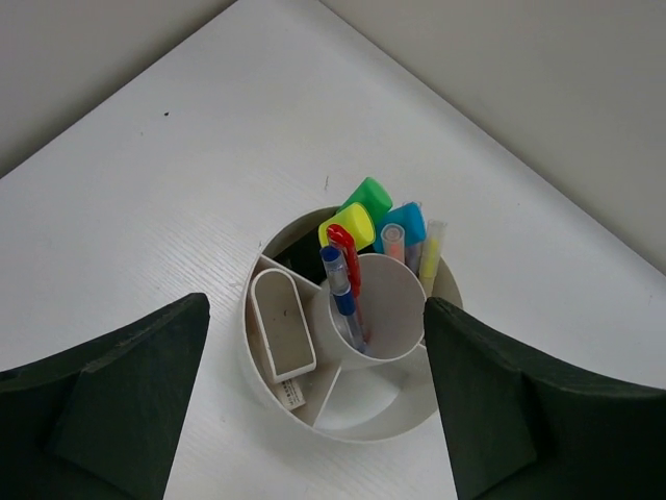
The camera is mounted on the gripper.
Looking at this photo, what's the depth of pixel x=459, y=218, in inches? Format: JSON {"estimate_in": 16.4}
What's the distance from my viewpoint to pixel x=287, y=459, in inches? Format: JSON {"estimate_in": 11.6}
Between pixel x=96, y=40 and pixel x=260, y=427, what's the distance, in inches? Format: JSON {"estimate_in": 12.6}
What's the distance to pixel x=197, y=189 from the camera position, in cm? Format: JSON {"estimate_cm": 34.3}
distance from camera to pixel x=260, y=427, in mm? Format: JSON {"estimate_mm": 297}
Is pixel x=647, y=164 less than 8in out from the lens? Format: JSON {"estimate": false}
